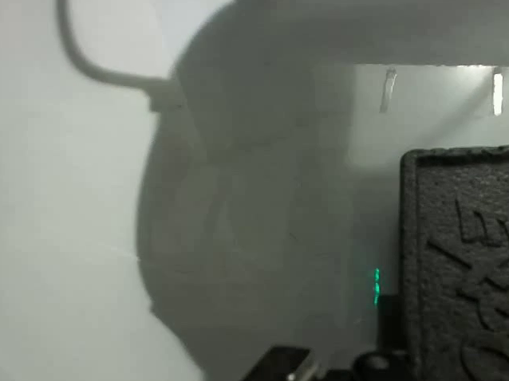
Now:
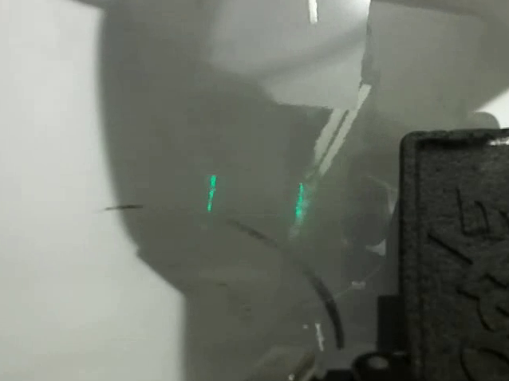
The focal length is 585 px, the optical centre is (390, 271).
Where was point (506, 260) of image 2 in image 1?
moved
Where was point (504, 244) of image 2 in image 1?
moved
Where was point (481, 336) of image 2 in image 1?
moved
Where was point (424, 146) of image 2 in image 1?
moved
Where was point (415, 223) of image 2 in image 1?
moved
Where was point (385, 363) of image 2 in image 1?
on the gripper
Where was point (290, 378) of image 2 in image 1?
on the gripper
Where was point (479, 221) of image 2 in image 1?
moved
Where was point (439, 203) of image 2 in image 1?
moved
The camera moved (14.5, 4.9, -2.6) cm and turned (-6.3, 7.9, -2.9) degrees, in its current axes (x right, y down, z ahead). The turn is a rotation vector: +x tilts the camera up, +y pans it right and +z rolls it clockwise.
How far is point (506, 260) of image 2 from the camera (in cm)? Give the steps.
In image 1: it moved, so can't triangulate
Depth by eye ≈ 17.9 cm
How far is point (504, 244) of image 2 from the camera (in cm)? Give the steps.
In image 1: it moved, so can't triangulate
Depth by eye ≈ 18.2 cm
